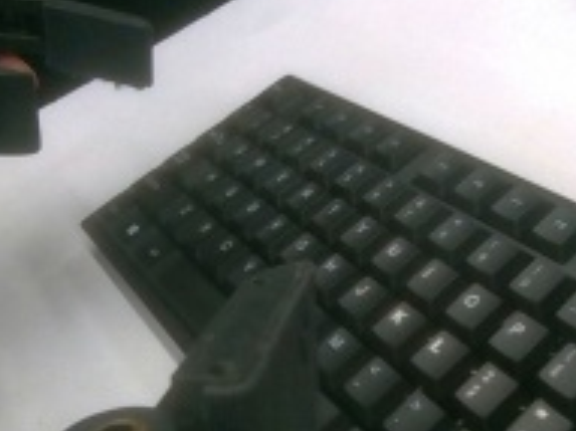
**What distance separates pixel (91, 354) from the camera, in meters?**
0.280 meters.

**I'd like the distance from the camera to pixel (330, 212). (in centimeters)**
25.3 centimeters.

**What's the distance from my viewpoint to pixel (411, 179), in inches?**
10.0 inches.

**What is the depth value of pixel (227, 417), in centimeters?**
6.9 centimeters.

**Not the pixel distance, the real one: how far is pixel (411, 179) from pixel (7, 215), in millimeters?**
240 millimeters.

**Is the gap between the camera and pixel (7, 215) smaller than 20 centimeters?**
No.

